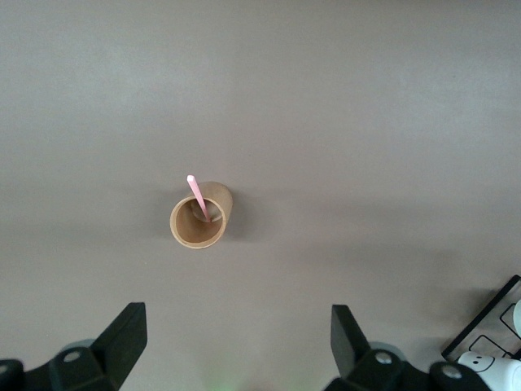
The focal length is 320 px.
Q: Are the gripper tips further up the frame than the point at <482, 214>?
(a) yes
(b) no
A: (b)
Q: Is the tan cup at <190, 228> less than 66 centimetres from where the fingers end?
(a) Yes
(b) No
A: (a)
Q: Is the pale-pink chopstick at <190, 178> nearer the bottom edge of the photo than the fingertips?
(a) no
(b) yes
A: (a)
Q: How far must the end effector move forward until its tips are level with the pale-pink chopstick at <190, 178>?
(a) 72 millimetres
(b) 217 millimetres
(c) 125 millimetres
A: (b)
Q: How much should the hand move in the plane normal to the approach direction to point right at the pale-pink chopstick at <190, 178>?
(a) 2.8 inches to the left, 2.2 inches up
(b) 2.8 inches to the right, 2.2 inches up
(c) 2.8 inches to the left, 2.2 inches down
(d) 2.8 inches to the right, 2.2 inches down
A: (a)
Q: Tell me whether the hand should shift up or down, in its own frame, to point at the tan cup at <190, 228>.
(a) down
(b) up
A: (a)
